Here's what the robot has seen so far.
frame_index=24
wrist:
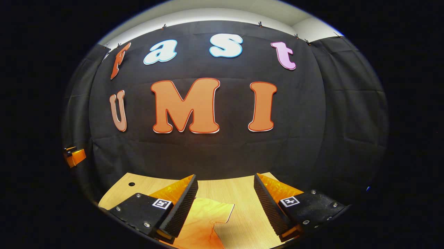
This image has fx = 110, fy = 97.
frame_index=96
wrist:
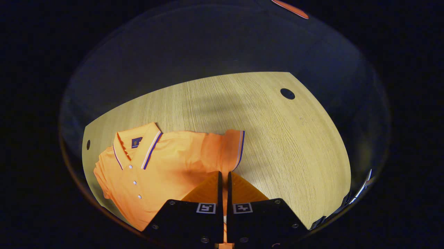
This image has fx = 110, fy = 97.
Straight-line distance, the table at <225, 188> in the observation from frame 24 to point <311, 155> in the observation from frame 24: 28.7 inches.
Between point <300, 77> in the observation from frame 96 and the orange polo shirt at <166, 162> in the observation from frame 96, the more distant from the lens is point <300, 77> in the observation from frame 96.
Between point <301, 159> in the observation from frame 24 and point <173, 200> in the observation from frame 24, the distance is 35.9 inches.
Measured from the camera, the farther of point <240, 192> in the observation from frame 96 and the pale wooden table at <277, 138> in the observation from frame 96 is the pale wooden table at <277, 138> in the observation from frame 96.
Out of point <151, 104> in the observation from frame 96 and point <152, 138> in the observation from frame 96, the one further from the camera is point <151, 104> in the observation from frame 96.
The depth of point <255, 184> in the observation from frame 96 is 7.6 inches.
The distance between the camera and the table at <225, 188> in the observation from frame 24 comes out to 22.9 inches.
